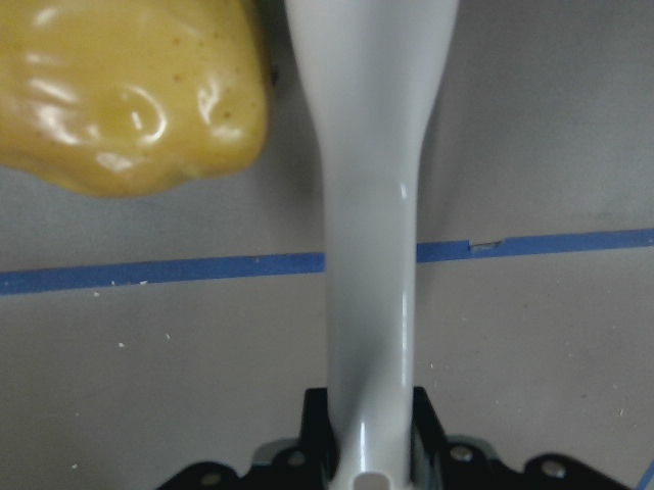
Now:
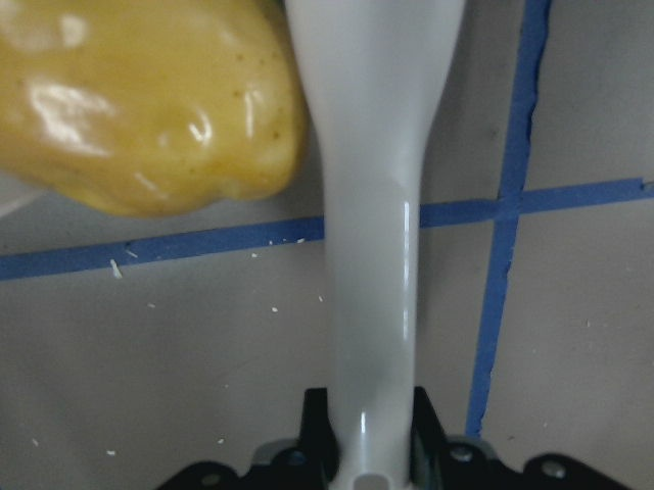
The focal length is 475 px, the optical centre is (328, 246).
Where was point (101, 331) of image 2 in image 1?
out of view
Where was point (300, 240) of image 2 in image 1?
[144, 282]
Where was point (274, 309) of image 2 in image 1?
[122, 345]
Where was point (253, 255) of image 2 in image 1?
[97, 294]
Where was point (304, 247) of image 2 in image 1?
[148, 288]
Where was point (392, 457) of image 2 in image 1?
moved
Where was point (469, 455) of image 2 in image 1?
on the gripper
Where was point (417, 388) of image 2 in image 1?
on the gripper
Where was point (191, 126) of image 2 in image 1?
moved
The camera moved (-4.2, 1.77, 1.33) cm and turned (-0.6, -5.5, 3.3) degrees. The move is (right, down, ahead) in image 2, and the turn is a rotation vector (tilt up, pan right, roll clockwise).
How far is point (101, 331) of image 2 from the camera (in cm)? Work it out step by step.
In image 1: out of view, so can't triangulate
Depth by eye: about 18.5 cm
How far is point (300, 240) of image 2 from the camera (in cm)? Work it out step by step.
In image 1: (144, 282)
Lens distortion: small
With the camera's turn undone = (144, 282) rotated by (0.6, 5.5, -3.3) degrees = (197, 285)
Disparity in x = 197 - 300 = -103 px
Pixels from centre = 197 - 328 = -131 px
Depth = (focal length * move right - pixels from centre * move ahead) / disparity = (475 * (-4.2) - (-131) * 1.33) / (-103) = (-1995 - (-174.23)) / (-103) = -1820.77 / (-103) = 17.7 cm
